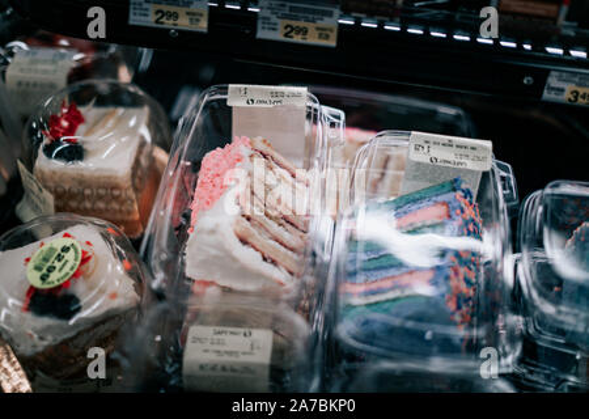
If you measured straight from the plastic clamshell container at column 418, row 273 to the yellow price tag at column 179, row 17 with a ruler, what would you get? A rough figure will do.

~245 mm

From this vantage point, how far off is the rainbow layered cake slice at column 412, row 271? A rough figure will do.

~550 mm

How far back from the lens is the pink frosted cake slice at column 248, row 218? A rough figure will do.

~578 mm

depth from camera for the yellow price tag at column 179, row 17
A rough figure will do.

~574 mm

Quick one: depth of the plastic clamshell container at column 418, row 273? A rough figure will do.

~548 mm

Estimate depth: the spot at column 477, row 68. A rough figure will do.

~577 mm

How far is the pink frosted cake slice at column 248, row 218 to the rainbow layered cake slice at column 412, row 271? A rough figure will do.

~123 mm

Estimate the camera's range to the spot at column 572, row 66. A rough figure will do.

~573 mm

